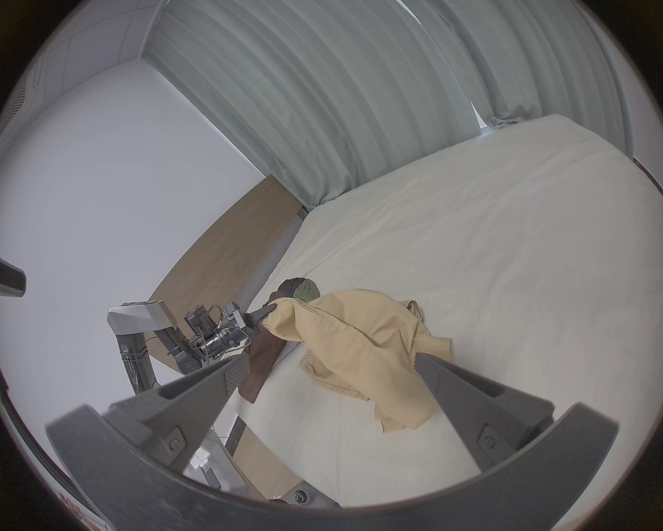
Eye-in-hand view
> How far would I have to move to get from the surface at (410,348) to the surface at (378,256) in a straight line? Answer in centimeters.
35.1 centimeters.
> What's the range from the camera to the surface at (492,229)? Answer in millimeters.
362 millimeters.
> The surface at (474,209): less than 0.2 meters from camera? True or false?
False.
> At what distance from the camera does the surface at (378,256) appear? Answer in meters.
0.593 meters.
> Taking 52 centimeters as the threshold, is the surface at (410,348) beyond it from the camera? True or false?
False.
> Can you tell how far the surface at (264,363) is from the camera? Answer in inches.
21.8 inches.
